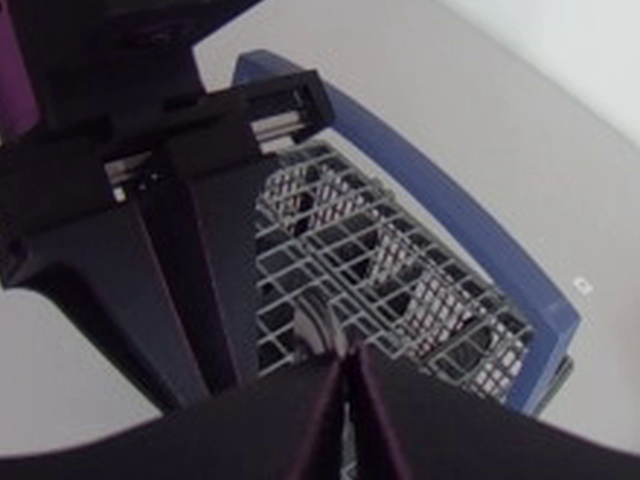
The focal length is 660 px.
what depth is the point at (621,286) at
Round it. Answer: 0.56 m.
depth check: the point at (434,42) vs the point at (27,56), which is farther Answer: The point at (434,42).
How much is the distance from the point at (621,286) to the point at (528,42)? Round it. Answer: 0.41 m.
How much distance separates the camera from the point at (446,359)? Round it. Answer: 0.33 m.
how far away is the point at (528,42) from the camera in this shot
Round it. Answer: 0.83 m.
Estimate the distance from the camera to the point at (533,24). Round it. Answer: 0.82 m.
